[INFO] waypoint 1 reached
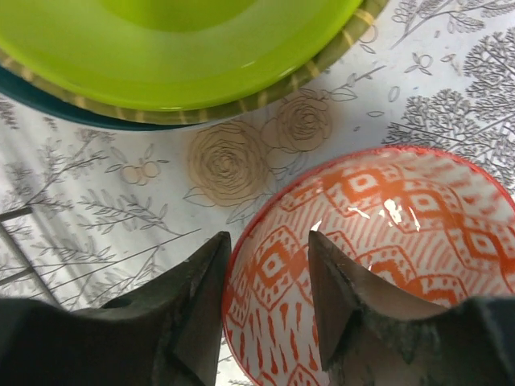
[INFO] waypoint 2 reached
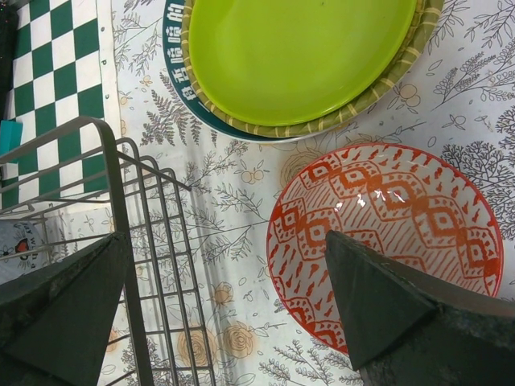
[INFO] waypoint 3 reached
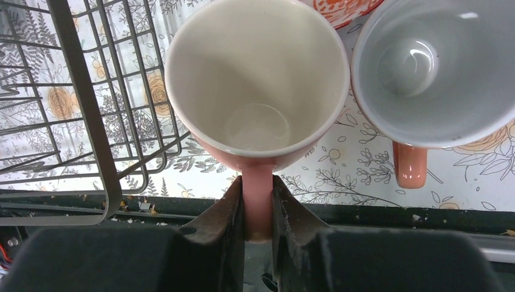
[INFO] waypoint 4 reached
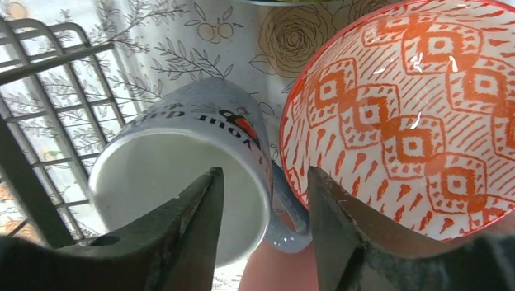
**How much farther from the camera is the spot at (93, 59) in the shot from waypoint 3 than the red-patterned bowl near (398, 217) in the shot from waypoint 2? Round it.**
0.04 meters

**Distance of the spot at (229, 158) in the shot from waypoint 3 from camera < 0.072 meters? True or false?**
false

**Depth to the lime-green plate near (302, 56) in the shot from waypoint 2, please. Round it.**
roughly 0.23 meters

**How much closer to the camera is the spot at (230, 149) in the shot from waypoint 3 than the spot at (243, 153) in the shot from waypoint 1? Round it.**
0.07 meters

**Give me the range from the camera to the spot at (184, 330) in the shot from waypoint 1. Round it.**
roughly 0.07 meters

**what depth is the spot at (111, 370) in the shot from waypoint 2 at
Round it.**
roughly 0.33 meters

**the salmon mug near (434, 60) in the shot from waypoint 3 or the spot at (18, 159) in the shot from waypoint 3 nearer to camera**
the salmon mug near (434, 60) in the shot from waypoint 3

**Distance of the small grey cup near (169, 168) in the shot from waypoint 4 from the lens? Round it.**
roughly 0.17 meters

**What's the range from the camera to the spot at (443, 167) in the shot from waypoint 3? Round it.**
roughly 0.19 meters

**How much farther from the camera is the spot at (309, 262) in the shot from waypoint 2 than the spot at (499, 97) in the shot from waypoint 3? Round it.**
0.13 meters

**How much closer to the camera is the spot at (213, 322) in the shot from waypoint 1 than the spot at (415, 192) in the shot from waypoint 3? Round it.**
0.10 meters

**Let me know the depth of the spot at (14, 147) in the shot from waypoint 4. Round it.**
roughly 0.10 meters

